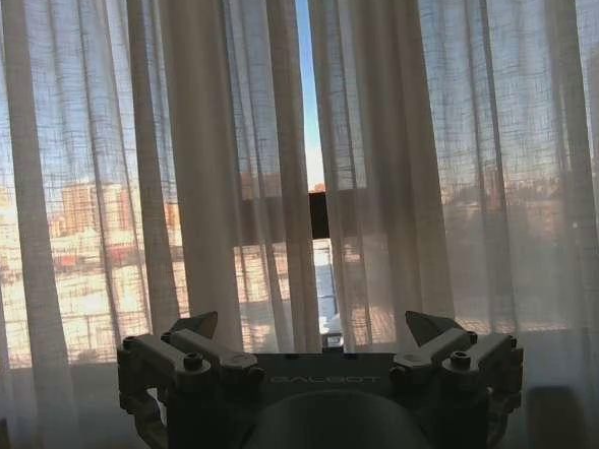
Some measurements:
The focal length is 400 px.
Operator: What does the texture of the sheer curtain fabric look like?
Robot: It has a loose, uneven weave with fine crisscrossing threads.
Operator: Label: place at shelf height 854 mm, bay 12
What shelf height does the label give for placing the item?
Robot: The label gives a shelf height of 854 mm.
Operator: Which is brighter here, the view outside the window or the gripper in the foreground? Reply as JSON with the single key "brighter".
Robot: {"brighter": "view outside the window"}
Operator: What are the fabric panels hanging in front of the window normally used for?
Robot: Softening daylight and giving privacy
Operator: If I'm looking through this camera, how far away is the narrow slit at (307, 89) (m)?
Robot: 5.03
